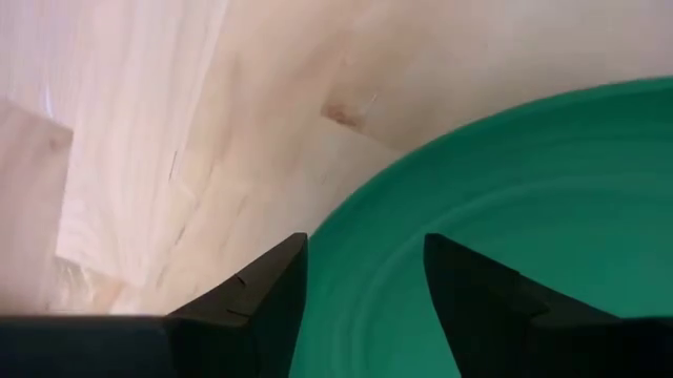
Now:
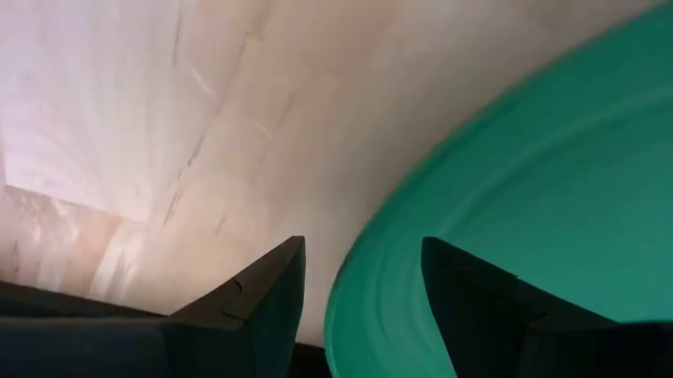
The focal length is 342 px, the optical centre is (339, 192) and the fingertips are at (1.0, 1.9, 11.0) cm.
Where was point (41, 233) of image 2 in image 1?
[68, 295]
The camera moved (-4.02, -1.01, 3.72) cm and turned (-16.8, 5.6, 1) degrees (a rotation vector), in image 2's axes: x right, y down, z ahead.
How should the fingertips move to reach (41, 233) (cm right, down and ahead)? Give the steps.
In image 1: (68, 295)
Lens distortion: small
Without the rotation = (68, 295) rotated by (16.8, -5.6, -1) degrees = (25, 201)
Parallax in y = 201 − 233 = -32 px
Pixels from centre = 201 − 192 = 9 px
Depth = (focal length × move down − pixels from centre × move ahead) ÷ parallax = (342 × (-1.01) − 9 × 3.72) ÷ (-32) = (-345.42 − 33.48) ÷ (-32) = -378.9 ÷ (-32) = 11.8 cm
Right of the camera = (x − centre x) × depth ÷ focal length = (41 − 339) × 11.8 ÷ 342 = -10.3 cm
Down from the camera = (y − centre y) × depth ÷ focal length = (233 − 192) × 11.8 ÷ 342 = 1.4 cm
Offset = (right, down, depth) − fingertips = (-10.3, 1.4, 11.8) − (1.0, 1.9, 11.0) = (-11.3, -0.5, 0.8) cm
Between the fingers? no
